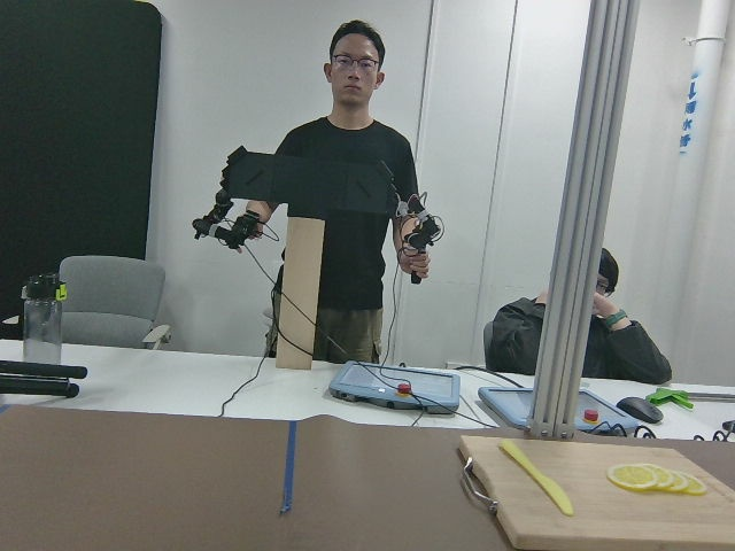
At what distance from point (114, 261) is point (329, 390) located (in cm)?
147.7

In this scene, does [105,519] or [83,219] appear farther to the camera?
[83,219]

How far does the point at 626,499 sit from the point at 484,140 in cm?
233.6

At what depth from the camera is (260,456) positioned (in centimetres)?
67.3

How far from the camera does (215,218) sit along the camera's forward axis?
141.1 centimetres

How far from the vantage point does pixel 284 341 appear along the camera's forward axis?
4.556 ft

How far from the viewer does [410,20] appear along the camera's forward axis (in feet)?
8.601

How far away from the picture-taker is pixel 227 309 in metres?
2.660

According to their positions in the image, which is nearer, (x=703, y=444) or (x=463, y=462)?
(x=463, y=462)

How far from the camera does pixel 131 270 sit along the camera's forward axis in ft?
7.537

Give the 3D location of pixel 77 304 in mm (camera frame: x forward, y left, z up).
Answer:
(2277, 1240, -112)

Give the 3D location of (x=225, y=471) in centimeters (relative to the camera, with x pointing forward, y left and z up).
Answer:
(62.9, 16.8, -22.7)

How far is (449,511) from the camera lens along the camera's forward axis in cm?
58.9

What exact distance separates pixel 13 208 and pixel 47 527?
2281 mm

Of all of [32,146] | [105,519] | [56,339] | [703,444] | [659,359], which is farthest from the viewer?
[32,146]

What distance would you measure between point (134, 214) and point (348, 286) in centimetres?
123.2

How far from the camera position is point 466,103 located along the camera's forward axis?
269.5cm

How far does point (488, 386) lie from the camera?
140.3 centimetres

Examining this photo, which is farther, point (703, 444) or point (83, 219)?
point (83, 219)

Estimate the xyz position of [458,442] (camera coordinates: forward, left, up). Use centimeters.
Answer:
(77.8, -13.2, -23.9)

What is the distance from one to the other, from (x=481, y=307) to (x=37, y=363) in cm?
220.7

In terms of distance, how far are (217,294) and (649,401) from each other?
1.957 metres

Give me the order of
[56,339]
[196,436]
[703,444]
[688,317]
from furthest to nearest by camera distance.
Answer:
1. [688,317]
2. [56,339]
3. [703,444]
4. [196,436]
